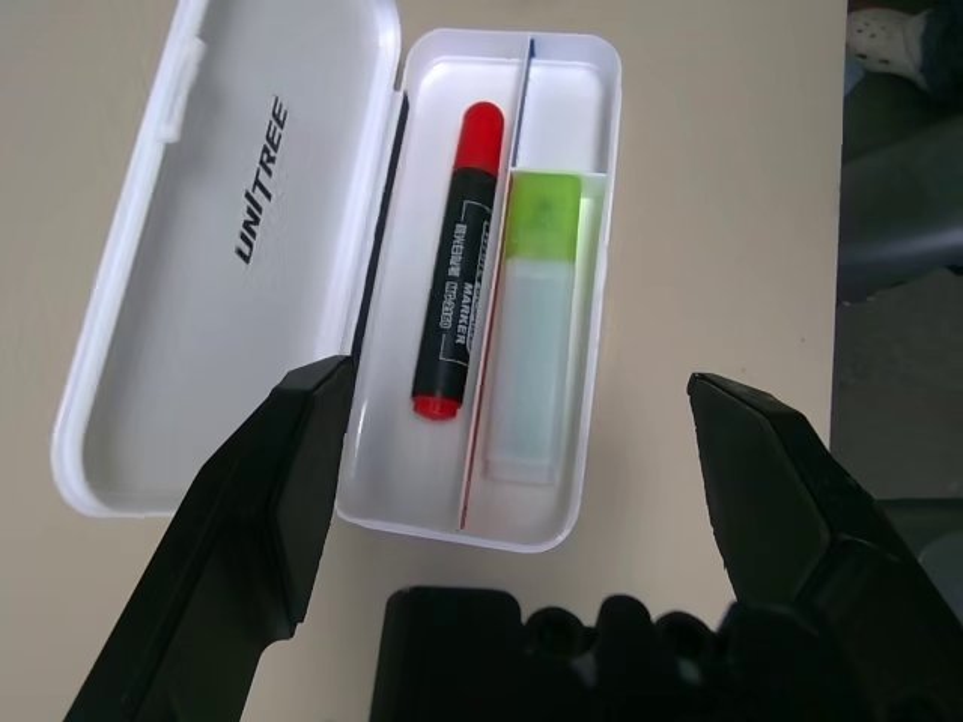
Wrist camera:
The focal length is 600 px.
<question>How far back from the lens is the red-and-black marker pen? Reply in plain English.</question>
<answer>It's roughly 8.1 inches from the lens.</answer>
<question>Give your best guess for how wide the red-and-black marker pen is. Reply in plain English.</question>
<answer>Close to 0.7 inches.</answer>
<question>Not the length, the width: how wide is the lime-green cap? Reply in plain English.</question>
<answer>Roughly 1.0 inches.</answer>
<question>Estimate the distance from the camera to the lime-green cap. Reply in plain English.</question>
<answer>8.6 inches from the camera.</answer>
